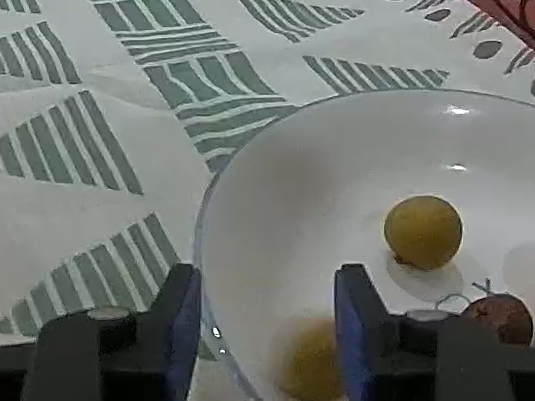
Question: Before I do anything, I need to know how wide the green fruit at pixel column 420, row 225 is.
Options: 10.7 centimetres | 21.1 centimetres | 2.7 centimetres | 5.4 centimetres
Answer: 2.7 centimetres

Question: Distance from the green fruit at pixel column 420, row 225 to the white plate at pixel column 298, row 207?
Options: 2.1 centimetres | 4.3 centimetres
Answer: 4.3 centimetres

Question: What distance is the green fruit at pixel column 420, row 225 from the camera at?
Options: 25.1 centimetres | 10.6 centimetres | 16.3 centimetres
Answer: 25.1 centimetres

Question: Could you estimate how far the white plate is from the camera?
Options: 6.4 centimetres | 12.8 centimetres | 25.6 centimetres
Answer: 25.6 centimetres

